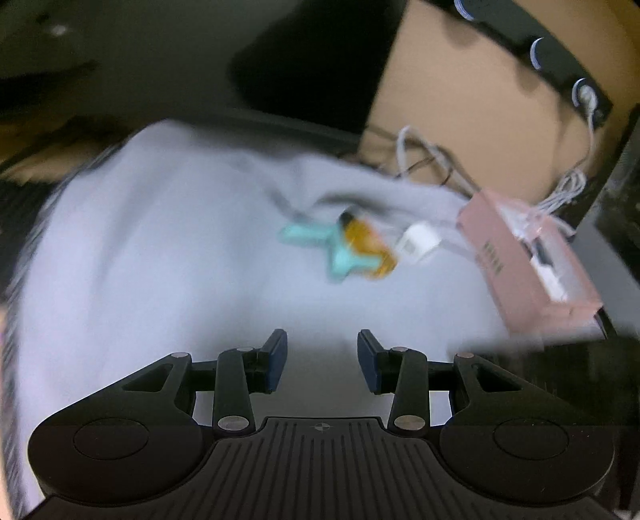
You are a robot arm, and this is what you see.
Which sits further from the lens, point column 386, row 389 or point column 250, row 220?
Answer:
Point column 250, row 220 is further.
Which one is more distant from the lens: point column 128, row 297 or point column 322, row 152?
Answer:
Probably point column 322, row 152.
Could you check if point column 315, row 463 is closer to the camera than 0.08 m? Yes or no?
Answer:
Yes
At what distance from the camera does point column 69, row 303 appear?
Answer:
Estimated at 0.133 m.
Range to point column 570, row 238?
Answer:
Its depth is about 0.462 m.
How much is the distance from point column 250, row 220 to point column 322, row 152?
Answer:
Roughly 0.108 m.
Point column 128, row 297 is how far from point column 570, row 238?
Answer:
Straight line: 0.709 m.
